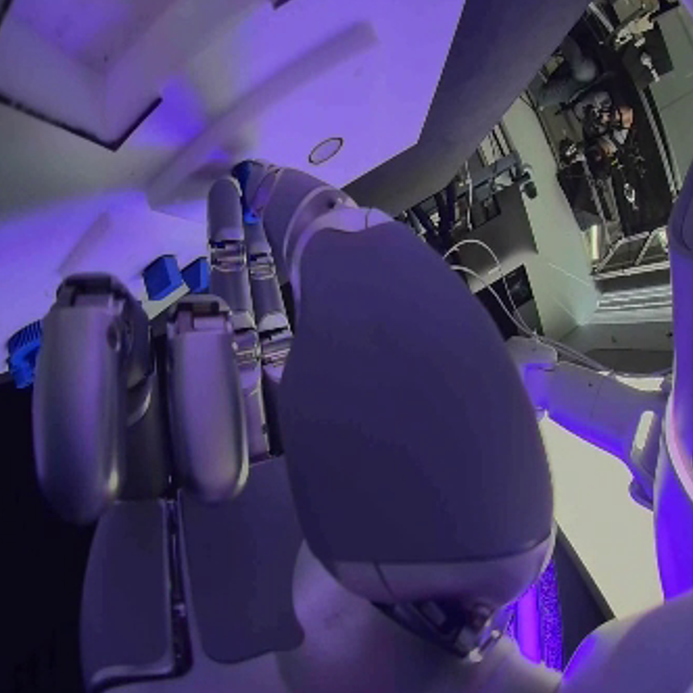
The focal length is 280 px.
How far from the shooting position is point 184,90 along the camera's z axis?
0.201ft

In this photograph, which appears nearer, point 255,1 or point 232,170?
point 255,1

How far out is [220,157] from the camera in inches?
3.85

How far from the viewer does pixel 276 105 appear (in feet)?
0.286

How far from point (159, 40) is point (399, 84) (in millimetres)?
131

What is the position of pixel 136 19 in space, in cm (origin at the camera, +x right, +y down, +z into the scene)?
(-3.8, -4.6, 2.7)

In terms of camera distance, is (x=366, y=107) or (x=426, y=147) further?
(x=426, y=147)

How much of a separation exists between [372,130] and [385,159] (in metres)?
0.070

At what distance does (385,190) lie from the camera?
1.112 feet

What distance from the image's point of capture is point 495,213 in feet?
4.217

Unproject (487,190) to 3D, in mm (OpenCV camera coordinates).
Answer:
(747, -615, 1263)

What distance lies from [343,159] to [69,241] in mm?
167

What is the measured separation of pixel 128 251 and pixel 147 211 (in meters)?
0.031

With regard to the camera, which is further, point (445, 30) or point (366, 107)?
point (366, 107)

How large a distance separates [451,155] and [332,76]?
0.330 metres

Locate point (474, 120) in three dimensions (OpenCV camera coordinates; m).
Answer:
(0.147, -0.191, 0.248)

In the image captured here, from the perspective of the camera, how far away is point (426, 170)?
1.147 feet

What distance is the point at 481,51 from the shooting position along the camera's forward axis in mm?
125

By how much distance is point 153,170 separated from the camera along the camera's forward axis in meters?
0.085

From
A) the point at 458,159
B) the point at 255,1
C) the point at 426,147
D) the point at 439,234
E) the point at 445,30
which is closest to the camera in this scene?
the point at 255,1

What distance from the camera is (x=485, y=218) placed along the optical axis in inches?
50.60

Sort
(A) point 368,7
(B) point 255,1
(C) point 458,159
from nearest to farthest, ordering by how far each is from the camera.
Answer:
1. (B) point 255,1
2. (A) point 368,7
3. (C) point 458,159
